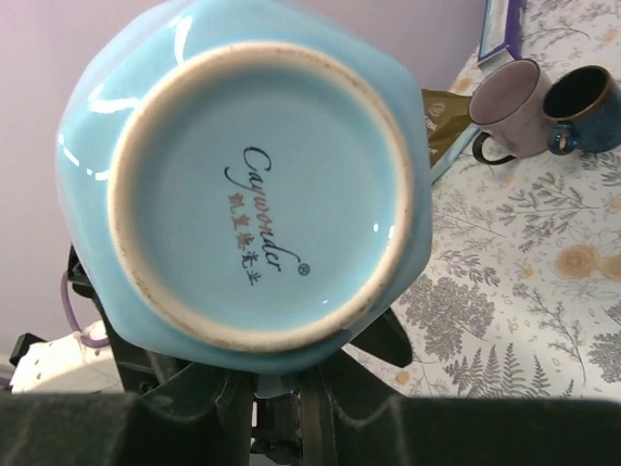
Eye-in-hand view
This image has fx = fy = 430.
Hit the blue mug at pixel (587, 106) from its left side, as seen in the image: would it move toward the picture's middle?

No

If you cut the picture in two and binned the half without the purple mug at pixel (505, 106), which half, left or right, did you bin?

Left

